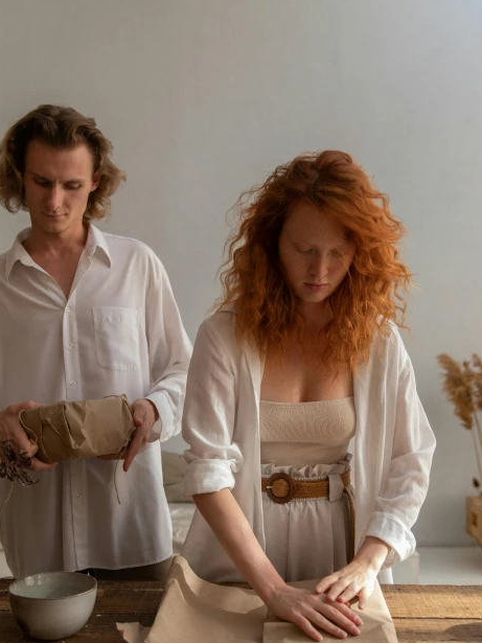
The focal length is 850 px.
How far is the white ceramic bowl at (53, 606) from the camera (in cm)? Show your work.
Edges: (9, 598), (96, 598)
Actual size ≈ 14.8 cm
Apparent size = 96 − 9 = 87 px
Distance = focal length × actual size / apparent size = 850 × 14.8 / 87 = 144.6 cm
